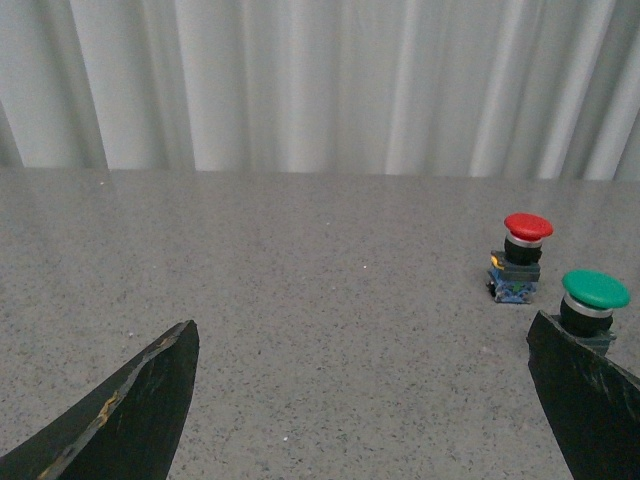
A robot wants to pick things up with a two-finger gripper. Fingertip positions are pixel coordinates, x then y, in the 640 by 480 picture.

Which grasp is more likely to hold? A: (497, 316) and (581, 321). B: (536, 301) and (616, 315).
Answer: B

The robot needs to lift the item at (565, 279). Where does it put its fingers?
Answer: [[535, 301], [635, 339]]

